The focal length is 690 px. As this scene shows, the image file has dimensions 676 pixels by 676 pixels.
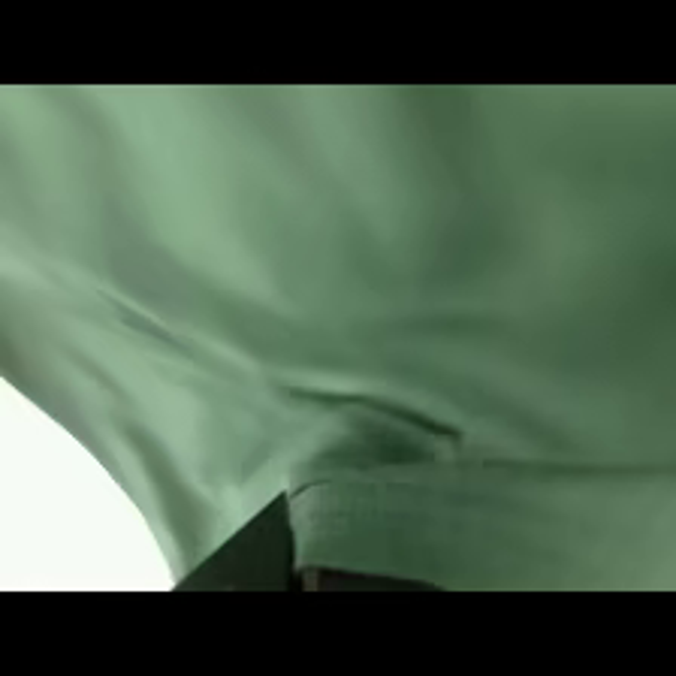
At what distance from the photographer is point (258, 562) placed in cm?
14.2

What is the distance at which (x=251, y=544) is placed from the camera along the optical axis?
0.151 meters
